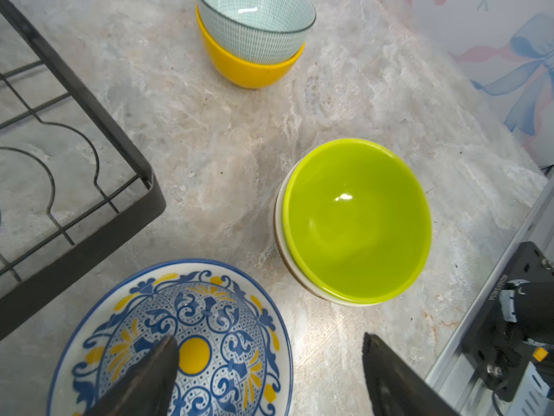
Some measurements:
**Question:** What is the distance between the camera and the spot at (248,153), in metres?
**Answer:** 0.249

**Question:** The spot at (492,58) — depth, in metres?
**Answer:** 0.406

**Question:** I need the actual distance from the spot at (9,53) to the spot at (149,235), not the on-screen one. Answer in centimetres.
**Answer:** 20.1

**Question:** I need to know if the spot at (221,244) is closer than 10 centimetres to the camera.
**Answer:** nope

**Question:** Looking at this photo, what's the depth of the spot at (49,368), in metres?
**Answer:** 0.161

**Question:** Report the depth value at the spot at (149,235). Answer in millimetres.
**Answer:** 201

